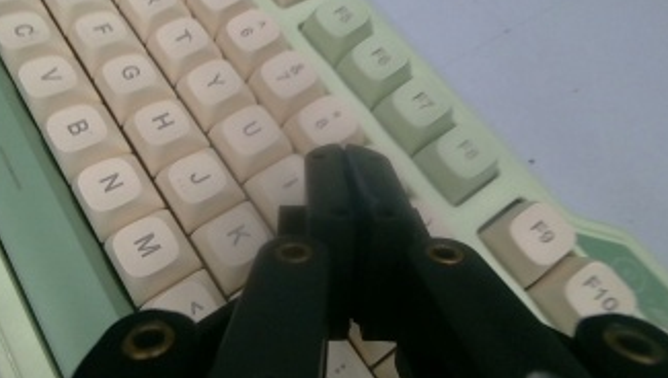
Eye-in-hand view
Q1. How far back from the lens is the spot at 549,319?
A1. 11.6 cm

Q2. Could you estimate how far the spot at 555,374 is from the camera?
A2. 5.3 cm

Q3. Determine whether the spot at 348,352 or the spot at 467,163 is closer to the camera.
A3. the spot at 348,352

Q4. Tell me if the spot at 85,111 is farther away than the spot at 368,35. (yes/no)
A4. no

